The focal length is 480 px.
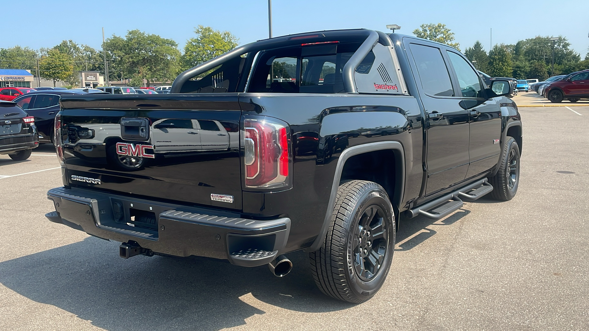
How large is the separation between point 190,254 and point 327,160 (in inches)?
39.4

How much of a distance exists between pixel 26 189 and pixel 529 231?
7.13 metres

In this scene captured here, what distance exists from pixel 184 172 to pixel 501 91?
439cm

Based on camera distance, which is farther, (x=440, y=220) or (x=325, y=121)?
(x=440, y=220)

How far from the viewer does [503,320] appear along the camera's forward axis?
122 inches

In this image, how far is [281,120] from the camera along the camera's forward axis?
2.73 m

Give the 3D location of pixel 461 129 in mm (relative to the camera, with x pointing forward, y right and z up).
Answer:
(4688, 1617, 351)

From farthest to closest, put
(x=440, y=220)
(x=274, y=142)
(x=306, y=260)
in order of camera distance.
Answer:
(x=440, y=220) > (x=306, y=260) > (x=274, y=142)

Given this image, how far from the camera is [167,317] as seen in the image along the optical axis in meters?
3.23

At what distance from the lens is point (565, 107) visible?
79.1ft

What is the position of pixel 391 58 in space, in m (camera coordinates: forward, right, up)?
(4.18, 0.84, 0.93)

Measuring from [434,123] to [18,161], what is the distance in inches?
399

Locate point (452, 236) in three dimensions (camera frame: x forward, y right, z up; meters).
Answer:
(4.97, 1.62, -0.73)

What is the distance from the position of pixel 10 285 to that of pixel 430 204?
3.57 m

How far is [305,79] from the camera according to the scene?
4.63 meters

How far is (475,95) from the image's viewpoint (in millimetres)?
5402

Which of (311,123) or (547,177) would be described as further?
(547,177)

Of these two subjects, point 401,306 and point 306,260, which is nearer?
point 401,306

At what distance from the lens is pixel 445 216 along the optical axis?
19.0 ft

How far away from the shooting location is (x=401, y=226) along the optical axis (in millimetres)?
5371

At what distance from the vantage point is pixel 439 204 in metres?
4.57

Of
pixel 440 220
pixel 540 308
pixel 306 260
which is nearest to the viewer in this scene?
pixel 540 308

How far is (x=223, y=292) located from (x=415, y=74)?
2.47m
